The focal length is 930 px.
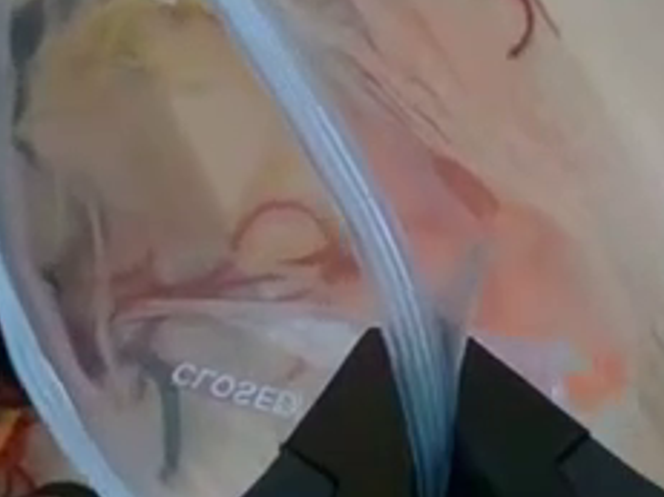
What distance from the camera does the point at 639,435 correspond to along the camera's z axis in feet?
0.89

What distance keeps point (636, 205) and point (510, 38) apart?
0.07m

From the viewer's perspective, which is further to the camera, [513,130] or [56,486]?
[56,486]

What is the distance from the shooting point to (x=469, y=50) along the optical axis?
0.982 feet

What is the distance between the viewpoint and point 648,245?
27.8cm

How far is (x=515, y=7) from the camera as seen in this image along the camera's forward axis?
0.30 metres

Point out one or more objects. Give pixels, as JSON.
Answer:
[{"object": "clear bag", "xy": [179, 185]}, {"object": "orange bands", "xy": [536, 314]}]

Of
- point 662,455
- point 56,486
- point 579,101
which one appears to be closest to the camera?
point 662,455

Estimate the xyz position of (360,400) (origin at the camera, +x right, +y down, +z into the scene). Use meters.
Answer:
(0.002, 0.013, 0.082)

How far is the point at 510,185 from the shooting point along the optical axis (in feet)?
0.95

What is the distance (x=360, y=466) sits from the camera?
0.07 meters

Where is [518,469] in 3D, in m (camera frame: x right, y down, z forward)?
(0.014, 0.016, 0.070)

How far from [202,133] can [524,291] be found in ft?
0.40

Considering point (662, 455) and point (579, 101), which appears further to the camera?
point (579, 101)

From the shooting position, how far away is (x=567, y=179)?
0.29 metres

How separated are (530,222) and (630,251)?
0.03m

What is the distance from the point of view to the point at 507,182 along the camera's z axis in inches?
11.40

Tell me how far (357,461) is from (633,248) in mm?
226
